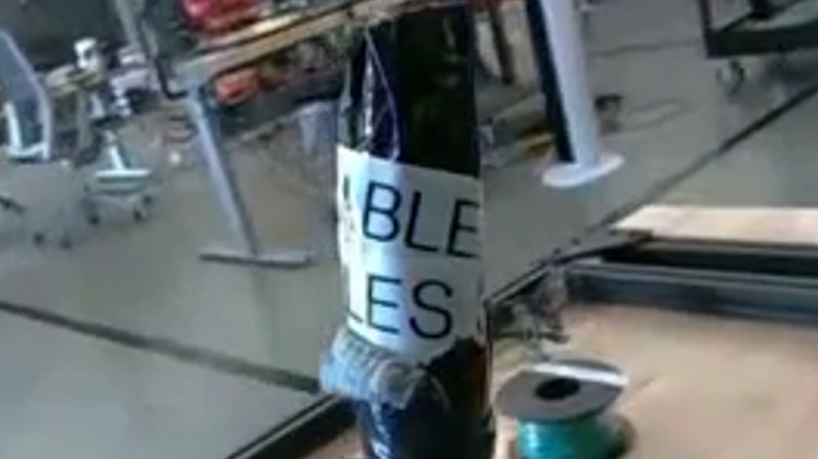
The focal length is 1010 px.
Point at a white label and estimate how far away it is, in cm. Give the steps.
Pixel: (413, 209)
Endpoints: (409, 170), (413, 362)
Size in the image = √((413 - 409)² + (362 - 170)²) = 192 px
Real size ≈ 1.5 cm
Depth = focal length × real size / size in the image = 1010 × 1.5 / 192 = 7.9 cm
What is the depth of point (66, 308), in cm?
383.8
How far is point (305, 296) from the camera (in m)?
3.186
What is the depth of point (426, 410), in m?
0.082
